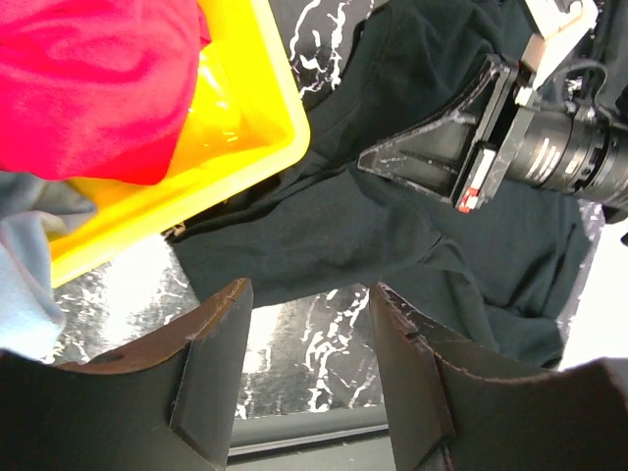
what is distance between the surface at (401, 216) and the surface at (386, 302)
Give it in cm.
The distance is about 24.9 cm.
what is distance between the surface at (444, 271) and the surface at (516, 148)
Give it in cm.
The distance is about 21.8 cm.
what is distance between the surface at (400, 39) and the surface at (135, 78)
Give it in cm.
The distance is about 23.5 cm.
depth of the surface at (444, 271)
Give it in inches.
That's 17.5 in.
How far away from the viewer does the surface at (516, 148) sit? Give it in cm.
Estimated at 25.0 cm.
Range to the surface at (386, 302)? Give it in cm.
Approximately 11.8 cm.
